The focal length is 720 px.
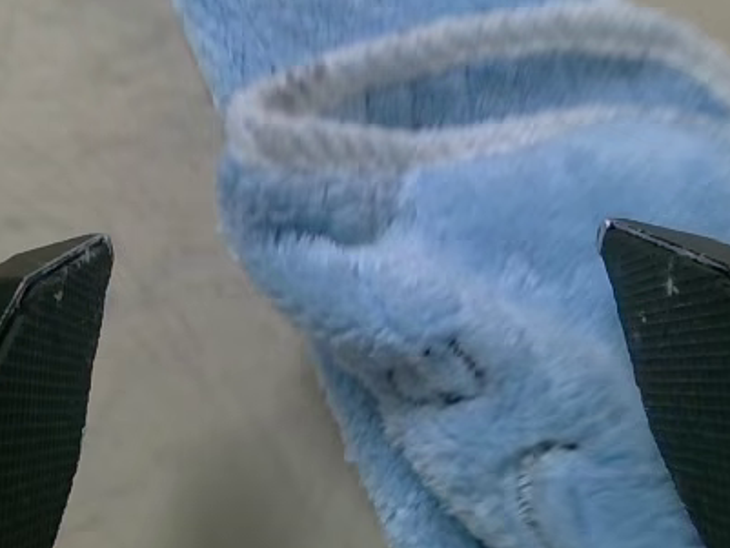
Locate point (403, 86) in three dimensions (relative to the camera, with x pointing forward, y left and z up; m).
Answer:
(0.123, -0.007, 0.032)

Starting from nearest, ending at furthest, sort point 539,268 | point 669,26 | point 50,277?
1. point 50,277
2. point 539,268
3. point 669,26

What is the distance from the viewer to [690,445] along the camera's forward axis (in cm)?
8.6

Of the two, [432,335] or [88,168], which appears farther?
[88,168]

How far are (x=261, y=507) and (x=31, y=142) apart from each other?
8.5 centimetres

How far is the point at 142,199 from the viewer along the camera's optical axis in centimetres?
13.9

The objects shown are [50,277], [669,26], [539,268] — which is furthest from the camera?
[669,26]

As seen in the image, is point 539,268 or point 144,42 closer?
point 539,268

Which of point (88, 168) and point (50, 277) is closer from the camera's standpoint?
point (50, 277)

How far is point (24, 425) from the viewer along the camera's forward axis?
0.070 meters

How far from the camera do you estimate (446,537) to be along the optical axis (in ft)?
0.334

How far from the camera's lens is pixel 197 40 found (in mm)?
154

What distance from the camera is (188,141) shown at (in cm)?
14.7

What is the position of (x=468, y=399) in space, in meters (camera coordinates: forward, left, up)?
(0.099, -0.013, -0.016)

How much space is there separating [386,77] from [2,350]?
0.259ft

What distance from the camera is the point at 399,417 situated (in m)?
0.103

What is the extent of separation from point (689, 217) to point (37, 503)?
4.16 inches

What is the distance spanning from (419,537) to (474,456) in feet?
0.059

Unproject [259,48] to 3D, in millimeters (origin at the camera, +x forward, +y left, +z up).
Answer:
(152, 23, 49)

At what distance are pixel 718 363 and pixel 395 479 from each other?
4.8 centimetres

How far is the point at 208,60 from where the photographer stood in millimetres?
152

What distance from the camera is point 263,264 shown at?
94 mm

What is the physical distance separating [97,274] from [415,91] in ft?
0.208
